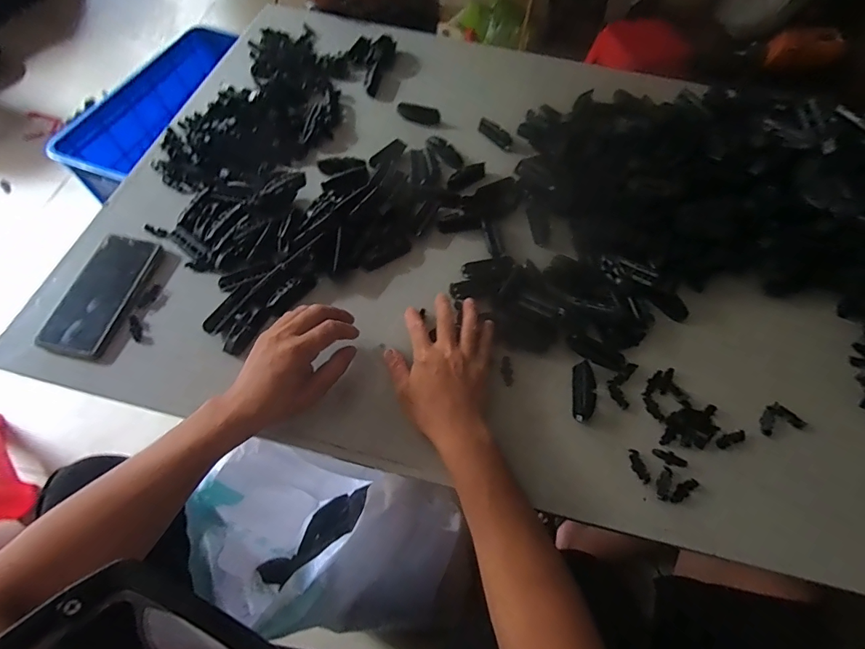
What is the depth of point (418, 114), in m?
0.685
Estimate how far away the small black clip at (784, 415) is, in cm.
48.0
